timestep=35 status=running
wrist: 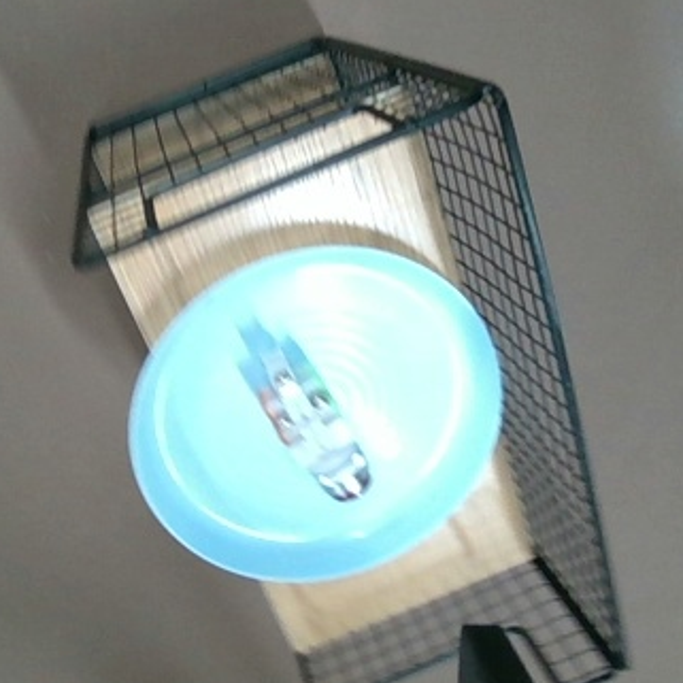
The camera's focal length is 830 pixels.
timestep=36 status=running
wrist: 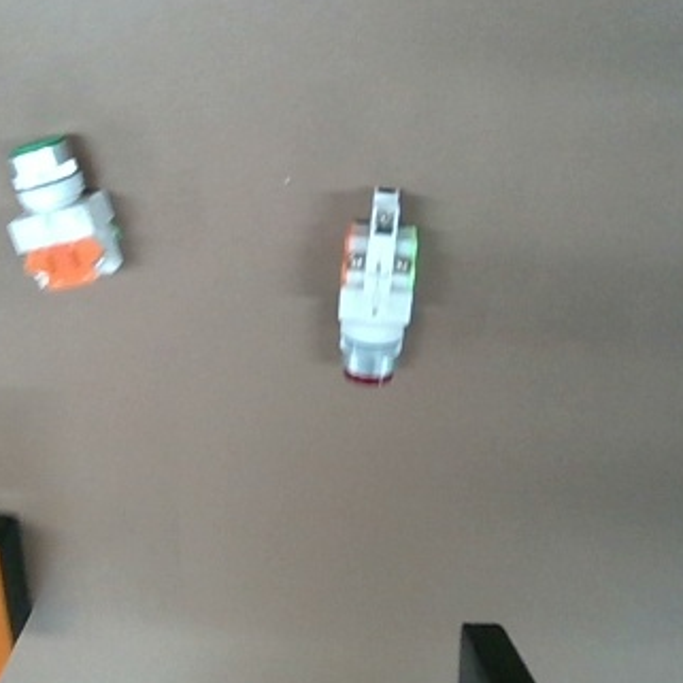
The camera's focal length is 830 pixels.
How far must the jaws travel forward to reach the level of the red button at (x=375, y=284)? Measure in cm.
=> 18.5 centimeters or so.
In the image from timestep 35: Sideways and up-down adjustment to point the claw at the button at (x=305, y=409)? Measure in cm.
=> Adjust 2.7 centimeters to the right and 2.0 centimeters up.
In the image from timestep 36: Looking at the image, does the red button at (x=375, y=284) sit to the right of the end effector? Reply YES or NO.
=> YES
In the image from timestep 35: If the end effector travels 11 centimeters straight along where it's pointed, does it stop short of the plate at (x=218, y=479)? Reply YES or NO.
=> YES
